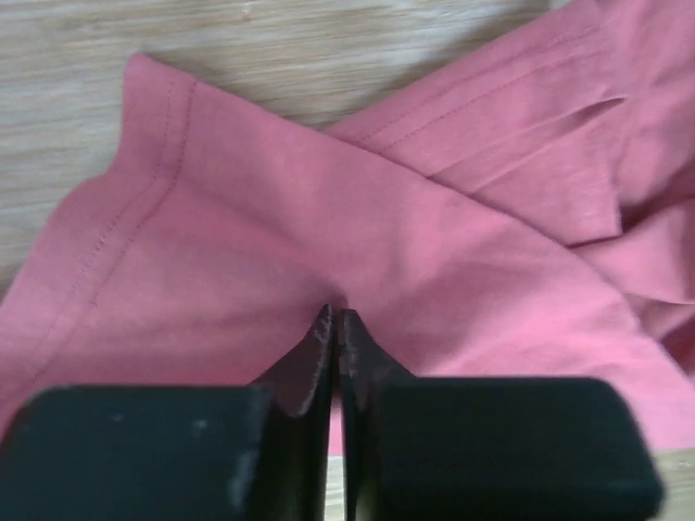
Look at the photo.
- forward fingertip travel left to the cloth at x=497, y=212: 2.5 cm
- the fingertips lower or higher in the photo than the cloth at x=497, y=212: lower
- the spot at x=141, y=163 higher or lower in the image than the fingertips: higher
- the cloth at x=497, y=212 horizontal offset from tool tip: right by 5.5 cm
